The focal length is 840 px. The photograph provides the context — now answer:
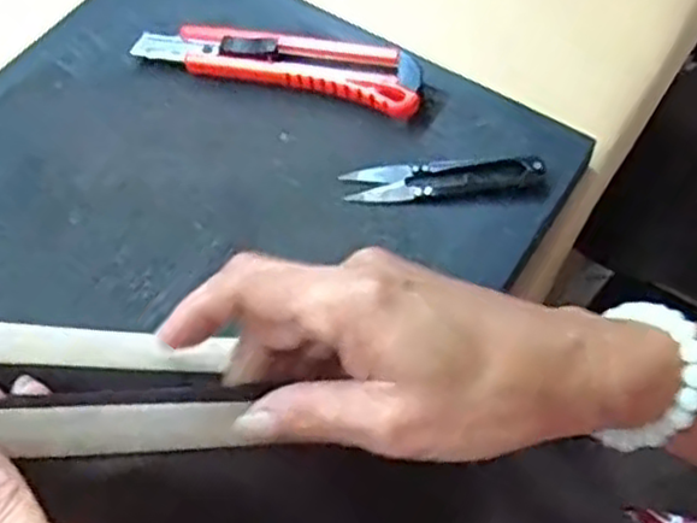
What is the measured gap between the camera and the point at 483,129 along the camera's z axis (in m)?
0.438

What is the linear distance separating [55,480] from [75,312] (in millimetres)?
146

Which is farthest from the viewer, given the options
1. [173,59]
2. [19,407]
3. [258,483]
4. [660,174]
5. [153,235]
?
[660,174]

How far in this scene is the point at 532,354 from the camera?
247mm

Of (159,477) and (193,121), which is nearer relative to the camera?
(159,477)

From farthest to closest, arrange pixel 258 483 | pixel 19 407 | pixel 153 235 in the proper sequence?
pixel 153 235
pixel 258 483
pixel 19 407

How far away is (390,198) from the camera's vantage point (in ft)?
1.369

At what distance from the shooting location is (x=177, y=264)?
1.317 feet

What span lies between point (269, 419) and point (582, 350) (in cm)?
10.2

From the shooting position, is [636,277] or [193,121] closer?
[193,121]

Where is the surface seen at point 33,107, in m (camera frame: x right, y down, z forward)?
(-0.165, -0.081, 0.447)

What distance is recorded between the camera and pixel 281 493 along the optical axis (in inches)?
11.15

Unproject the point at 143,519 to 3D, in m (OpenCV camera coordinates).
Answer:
(-0.064, 0.081, 0.266)

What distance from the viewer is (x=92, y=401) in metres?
0.259

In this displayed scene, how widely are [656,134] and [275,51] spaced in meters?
0.399

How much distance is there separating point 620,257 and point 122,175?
478 mm

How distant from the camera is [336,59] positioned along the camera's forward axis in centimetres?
44.8

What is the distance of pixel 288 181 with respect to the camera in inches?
16.80

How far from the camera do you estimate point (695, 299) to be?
73.9cm

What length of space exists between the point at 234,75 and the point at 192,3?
0.071 metres

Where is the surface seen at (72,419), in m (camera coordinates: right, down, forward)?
(-0.082, 0.047, 0.254)

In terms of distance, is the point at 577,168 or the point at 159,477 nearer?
the point at 159,477

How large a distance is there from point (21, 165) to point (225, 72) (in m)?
0.114
